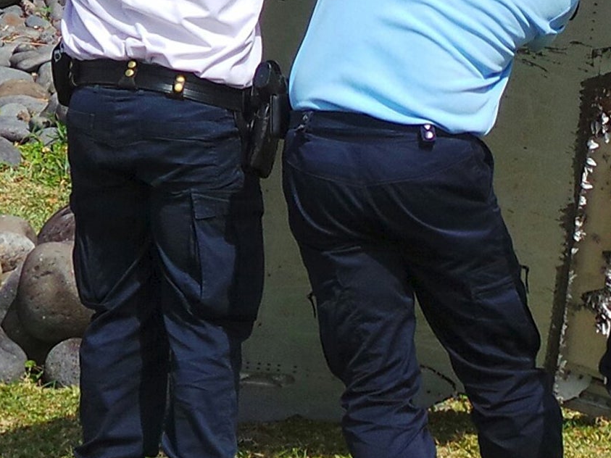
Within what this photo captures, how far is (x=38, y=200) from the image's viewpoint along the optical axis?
16073 millimetres

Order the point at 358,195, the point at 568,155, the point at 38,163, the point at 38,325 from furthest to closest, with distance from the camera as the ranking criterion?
the point at 38,163 > the point at 38,325 > the point at 568,155 > the point at 358,195

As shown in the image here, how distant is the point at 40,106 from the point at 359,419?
1138cm

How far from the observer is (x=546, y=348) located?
10.1m

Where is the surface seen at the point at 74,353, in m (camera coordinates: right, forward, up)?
(-0.75, 11.49, -0.40)

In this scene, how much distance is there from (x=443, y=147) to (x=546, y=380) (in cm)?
82

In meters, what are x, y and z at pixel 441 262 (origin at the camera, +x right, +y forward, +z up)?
(0.28, 7.28, -0.07)

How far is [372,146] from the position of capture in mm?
7087

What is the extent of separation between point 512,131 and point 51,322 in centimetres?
231

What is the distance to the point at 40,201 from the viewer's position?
16057 mm

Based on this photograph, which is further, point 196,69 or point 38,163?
point 38,163

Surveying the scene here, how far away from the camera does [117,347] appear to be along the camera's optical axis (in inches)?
321

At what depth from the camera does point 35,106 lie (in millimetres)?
18642

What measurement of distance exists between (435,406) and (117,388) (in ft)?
9.52

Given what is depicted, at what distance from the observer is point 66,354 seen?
1151 centimetres

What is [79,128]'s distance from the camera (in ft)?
25.6

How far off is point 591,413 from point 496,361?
2621mm

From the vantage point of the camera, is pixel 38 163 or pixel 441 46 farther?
pixel 38 163

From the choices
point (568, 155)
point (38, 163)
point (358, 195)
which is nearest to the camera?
point (358, 195)

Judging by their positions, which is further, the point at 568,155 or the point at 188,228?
the point at 568,155

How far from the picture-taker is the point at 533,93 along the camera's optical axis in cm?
975

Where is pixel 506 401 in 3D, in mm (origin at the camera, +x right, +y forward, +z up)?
(428, 7515, -367)

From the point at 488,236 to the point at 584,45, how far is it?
2.23m
